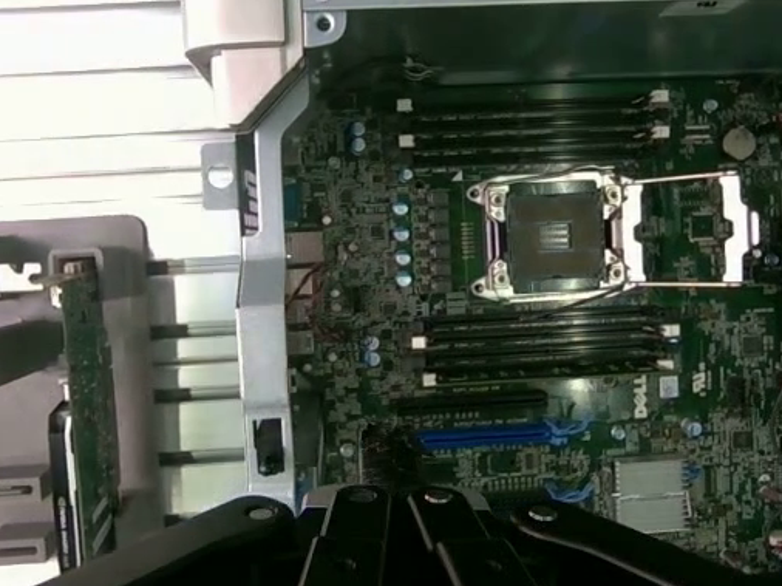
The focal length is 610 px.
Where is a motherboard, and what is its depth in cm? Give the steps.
Pixel: (535, 275)
Opposite edges: (534, 87), (534, 490)
Size in pixels = 490 - 87 = 403 px
True size: about 24.2 cm
Depth = focal length * true size / size in pixels = 610 * 24.2 / 403 = 36.6 cm
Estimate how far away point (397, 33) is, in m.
0.236
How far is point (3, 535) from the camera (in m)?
0.354
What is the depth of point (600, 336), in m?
0.362
